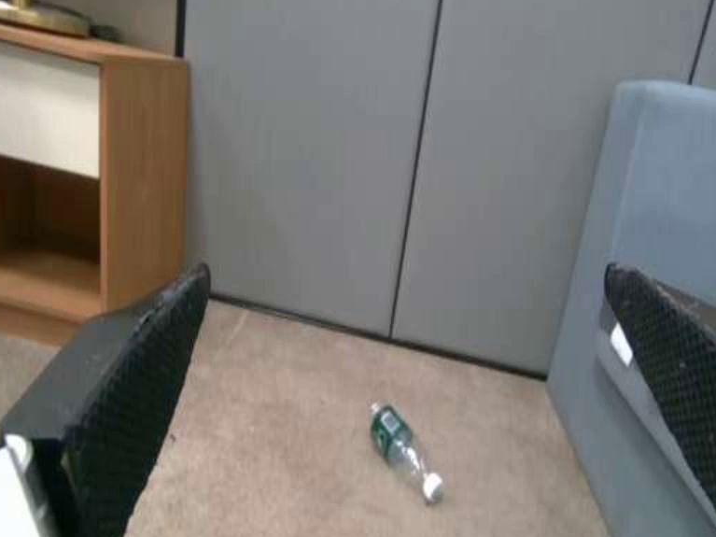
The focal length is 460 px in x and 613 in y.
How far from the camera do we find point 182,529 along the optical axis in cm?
64.0

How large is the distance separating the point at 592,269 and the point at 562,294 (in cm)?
12.2

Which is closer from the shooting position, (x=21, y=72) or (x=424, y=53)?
(x=21, y=72)

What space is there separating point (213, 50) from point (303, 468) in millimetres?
735

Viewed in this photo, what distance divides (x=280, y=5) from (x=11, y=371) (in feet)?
2.488

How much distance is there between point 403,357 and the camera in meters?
1.153

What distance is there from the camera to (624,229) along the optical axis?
88.2 centimetres

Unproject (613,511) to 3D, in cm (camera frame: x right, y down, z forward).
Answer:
(43.4, 30.9, 76.2)

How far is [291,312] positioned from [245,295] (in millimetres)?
129

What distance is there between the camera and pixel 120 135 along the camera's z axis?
0.814 m

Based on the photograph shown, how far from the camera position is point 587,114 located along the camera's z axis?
97.4 centimetres

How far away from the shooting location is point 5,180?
104.9 cm

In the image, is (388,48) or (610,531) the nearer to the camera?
(610,531)

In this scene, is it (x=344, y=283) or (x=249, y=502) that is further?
(x=344, y=283)

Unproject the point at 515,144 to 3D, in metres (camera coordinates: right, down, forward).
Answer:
(0.357, -0.211, 1.016)

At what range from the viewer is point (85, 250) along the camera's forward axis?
1.117 metres

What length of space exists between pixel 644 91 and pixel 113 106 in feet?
3.238

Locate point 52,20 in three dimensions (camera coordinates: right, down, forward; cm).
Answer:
(-57.5, -35.2, 85.5)

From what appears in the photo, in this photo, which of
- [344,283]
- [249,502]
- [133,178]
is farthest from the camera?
[344,283]

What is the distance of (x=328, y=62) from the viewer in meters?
1.027

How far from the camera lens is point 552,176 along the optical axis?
1.024 m

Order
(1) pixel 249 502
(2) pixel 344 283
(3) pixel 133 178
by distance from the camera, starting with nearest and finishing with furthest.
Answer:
1. (1) pixel 249 502
2. (3) pixel 133 178
3. (2) pixel 344 283

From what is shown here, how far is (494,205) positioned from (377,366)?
0.396 meters
